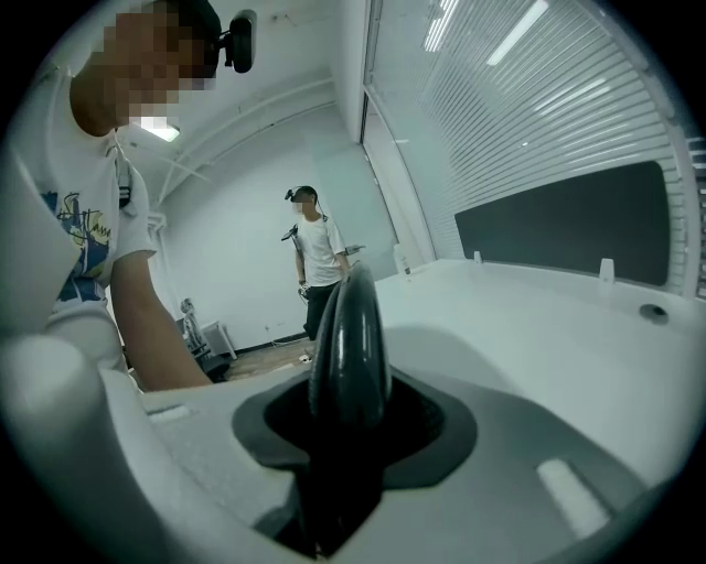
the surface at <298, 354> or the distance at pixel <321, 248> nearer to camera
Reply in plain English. The nearer one is the distance at pixel <321, 248>.
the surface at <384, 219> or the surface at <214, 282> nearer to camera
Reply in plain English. The nearer one is the surface at <384, 219>.
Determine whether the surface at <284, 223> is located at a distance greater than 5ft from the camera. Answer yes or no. Yes
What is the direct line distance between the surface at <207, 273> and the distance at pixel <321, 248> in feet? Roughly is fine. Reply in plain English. About 8ft, straight-line.
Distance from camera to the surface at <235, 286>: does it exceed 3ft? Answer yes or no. Yes
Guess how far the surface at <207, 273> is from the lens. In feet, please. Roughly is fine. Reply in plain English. The surface at <207, 273> sits about 8ft away.
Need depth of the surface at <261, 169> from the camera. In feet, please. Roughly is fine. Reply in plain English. Close to 7ft.
